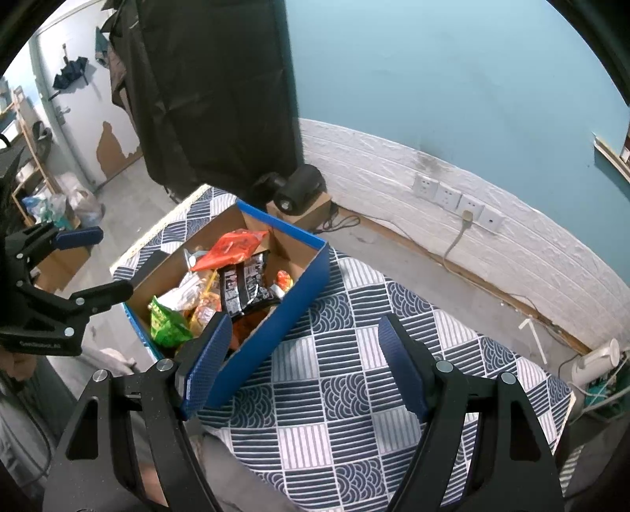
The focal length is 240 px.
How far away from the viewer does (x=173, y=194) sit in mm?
1278

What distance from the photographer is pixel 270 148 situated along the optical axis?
86.2cm

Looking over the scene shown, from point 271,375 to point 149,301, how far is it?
262 millimetres

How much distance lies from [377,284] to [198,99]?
67.7 cm

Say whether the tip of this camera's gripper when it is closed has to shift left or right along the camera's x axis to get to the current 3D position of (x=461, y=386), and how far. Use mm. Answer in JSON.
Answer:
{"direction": "right", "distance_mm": 50}

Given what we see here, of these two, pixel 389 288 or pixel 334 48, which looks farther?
pixel 334 48

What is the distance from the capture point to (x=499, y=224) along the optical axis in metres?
0.60

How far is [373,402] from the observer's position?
32.1 centimetres

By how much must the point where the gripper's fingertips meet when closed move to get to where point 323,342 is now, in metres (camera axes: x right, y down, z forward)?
(0.028, 0.104, 0.244)

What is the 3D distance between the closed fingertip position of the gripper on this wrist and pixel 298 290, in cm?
22.2

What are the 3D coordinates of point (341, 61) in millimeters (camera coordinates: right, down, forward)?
(116, -621, 595)

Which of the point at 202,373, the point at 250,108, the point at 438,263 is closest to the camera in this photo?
the point at 202,373

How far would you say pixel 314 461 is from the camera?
262 mm

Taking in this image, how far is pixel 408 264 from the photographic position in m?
0.91

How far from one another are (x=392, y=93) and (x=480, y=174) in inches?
14.20

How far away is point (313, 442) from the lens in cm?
28.4

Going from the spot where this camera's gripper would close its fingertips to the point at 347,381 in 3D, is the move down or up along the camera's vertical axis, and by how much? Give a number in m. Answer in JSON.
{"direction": "down", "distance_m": 0.163}

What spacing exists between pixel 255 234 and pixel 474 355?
17.55 inches

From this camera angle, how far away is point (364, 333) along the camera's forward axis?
38.5 cm

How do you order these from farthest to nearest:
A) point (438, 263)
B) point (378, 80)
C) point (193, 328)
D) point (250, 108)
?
point (438, 263) → point (250, 108) → point (378, 80) → point (193, 328)

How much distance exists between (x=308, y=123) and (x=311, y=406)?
937 mm

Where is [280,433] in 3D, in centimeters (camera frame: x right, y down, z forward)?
(-3.7, 26.7, 29.0)

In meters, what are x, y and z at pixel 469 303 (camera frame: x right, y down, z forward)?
(0.630, 0.186, 0.767)

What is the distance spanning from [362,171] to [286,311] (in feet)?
2.33

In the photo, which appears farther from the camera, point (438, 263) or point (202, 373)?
point (438, 263)

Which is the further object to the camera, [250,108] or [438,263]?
[438,263]

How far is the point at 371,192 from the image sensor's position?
36.15 inches
